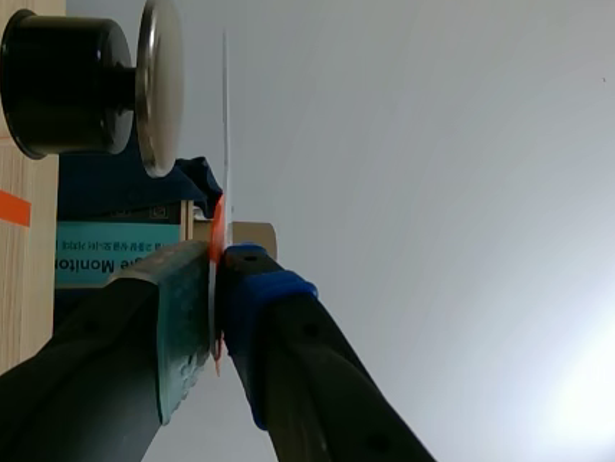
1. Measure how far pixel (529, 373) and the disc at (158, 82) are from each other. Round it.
~152 centimeters.
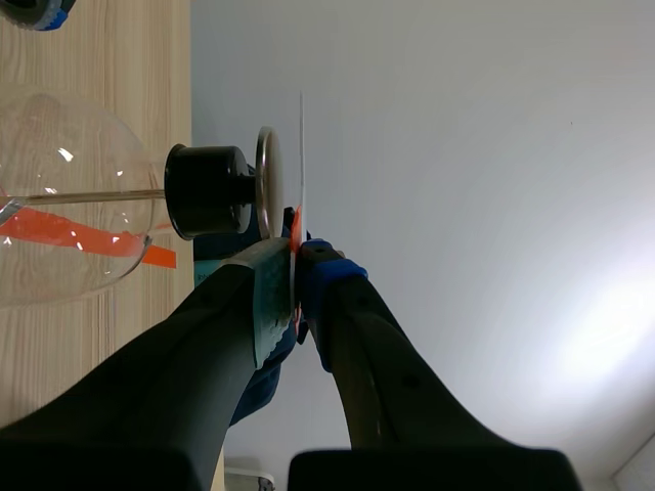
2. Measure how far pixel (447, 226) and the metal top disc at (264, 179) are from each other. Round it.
~104 centimeters.
